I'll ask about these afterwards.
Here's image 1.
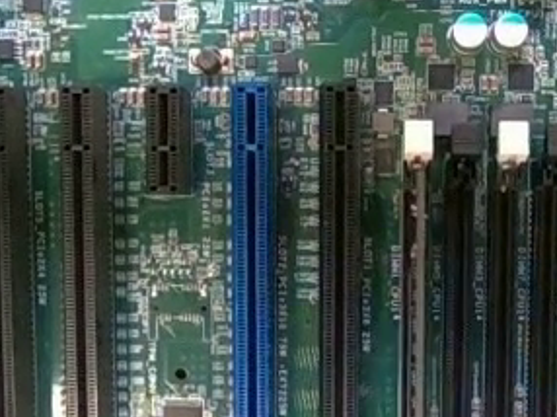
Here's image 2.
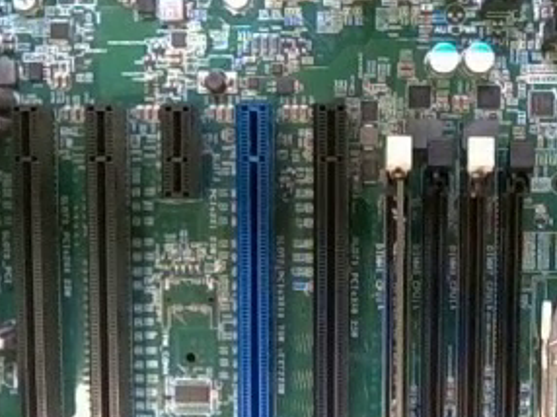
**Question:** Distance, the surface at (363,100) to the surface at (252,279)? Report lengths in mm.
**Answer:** Close to 57 mm.

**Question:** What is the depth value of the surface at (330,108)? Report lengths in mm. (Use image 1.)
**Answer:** The depth is 178 mm.

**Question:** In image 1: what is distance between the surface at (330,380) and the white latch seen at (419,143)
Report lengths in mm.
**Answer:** Close to 59 mm.

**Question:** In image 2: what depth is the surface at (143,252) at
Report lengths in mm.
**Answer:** Roughly 219 mm from the viewpoint.

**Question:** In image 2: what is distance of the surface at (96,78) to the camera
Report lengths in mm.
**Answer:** Estimated at 221 mm.

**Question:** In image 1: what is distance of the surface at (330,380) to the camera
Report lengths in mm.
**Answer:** Its depth is about 178 mm.

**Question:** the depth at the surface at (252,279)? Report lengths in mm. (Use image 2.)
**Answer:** 208 mm or so.

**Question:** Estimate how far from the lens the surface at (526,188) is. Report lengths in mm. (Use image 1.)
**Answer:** Somewhere near 177 mm.

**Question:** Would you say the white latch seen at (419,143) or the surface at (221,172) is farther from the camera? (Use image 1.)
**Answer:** Probably the surface at (221,172).

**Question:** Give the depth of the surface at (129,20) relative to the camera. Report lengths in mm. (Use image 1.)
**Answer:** The depth is 194 mm.

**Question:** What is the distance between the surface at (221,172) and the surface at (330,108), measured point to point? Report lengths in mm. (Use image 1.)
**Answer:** approx 32 mm

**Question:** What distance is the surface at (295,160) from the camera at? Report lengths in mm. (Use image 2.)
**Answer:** The camera is 214 mm from the surface at (295,160).

